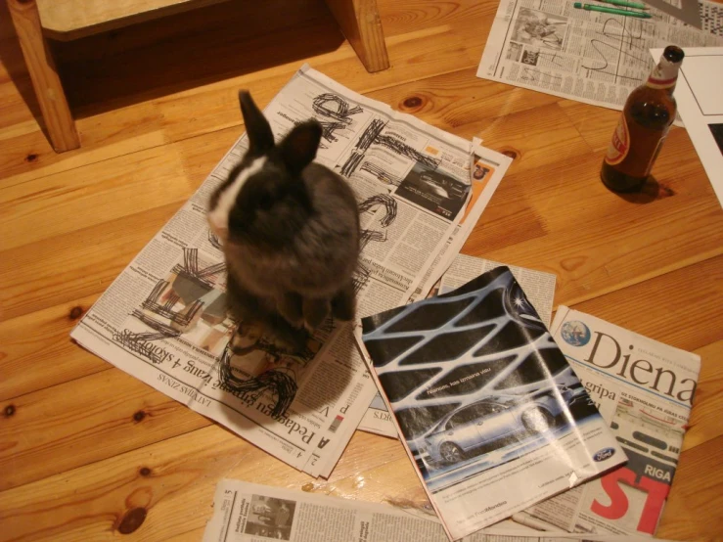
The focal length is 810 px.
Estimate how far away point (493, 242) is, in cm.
100.0
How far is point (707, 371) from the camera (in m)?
0.915
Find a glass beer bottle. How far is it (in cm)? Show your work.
Location: (643, 125)
Opposite edges: (615, 190), (676, 47)
Span in pixels = sqrt((676 - 615)^2 + (190 - 47)^2) = 155 px
Actual span: about 18.0 cm
Depth = focal length * actual span / span in pixels = 810 * 18.0 / 155 = 94.1 cm
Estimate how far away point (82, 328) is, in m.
0.948
